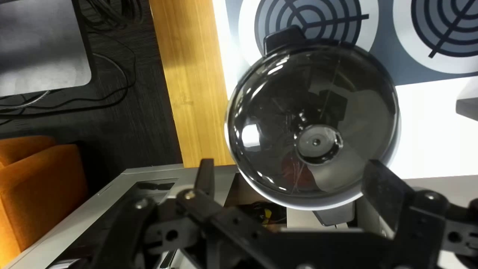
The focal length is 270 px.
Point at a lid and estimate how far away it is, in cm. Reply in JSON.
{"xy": [312, 116], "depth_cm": 17.2}
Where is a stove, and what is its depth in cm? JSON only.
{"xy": [417, 34], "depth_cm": 22.4}
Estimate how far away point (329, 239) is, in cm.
9.2
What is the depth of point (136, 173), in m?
1.250
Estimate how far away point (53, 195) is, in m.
0.930
